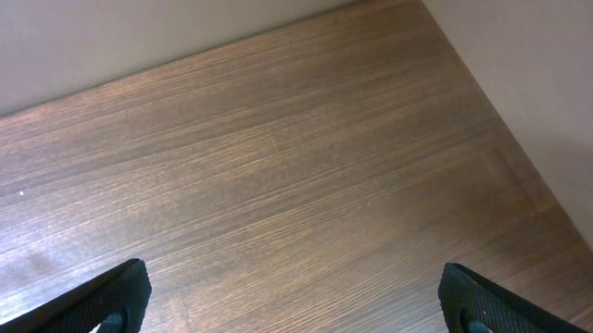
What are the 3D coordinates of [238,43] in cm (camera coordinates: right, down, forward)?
(-8.0, -17.8, 43.4)

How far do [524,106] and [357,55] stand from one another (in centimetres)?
23.6

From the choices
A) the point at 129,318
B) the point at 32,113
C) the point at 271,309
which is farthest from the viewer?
the point at 32,113

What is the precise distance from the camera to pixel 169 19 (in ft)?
1.18

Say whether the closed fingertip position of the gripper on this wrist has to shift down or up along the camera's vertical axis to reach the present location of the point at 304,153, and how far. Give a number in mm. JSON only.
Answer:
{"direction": "up", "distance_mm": 51}

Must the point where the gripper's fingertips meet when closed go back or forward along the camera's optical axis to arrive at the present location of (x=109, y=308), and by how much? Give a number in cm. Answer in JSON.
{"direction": "back", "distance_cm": 1.9}

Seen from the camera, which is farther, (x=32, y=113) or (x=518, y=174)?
(x=518, y=174)

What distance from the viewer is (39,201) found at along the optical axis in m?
0.35

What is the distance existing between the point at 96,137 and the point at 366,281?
374mm

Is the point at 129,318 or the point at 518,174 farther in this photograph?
the point at 518,174

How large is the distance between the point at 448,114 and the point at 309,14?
25.6 centimetres

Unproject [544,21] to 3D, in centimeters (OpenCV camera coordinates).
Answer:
(28.7, -16.5, 34.1)

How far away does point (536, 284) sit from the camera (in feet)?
1.20

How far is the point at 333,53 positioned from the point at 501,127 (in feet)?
0.87

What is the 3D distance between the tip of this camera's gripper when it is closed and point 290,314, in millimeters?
272

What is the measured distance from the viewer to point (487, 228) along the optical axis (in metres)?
0.38

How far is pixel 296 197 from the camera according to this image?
0.37m

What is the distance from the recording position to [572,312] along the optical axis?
0.36m

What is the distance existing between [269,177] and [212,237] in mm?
98

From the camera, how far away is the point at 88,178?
1.176 ft

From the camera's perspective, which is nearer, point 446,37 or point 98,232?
point 98,232

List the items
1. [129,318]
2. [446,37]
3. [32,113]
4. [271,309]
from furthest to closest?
[446,37]
[32,113]
[271,309]
[129,318]

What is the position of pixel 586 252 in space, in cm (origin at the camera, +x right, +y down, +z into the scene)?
(37.7, 11.2, 38.4)

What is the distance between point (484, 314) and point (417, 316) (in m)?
0.32

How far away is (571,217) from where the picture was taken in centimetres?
39.6

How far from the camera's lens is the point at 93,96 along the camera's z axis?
390 mm

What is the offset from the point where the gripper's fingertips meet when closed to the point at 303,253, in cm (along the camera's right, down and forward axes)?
(1.2, 6.9, 25.9)
